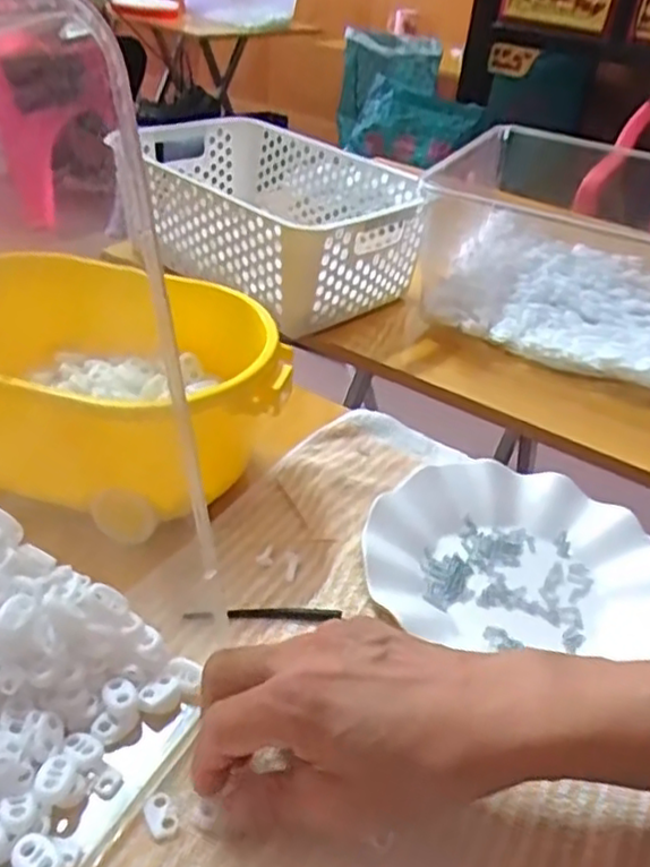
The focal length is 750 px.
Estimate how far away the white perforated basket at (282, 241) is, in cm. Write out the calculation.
Endpoints: (141, 143), (420, 242)
True size ≈ 30.2 cm
Apparent size = √((420 - 141)² + (242 - 143)²) = 296 px
Depth = focal length · true size / apparent size = 750 · 30.2 / 296 = 76.5 cm
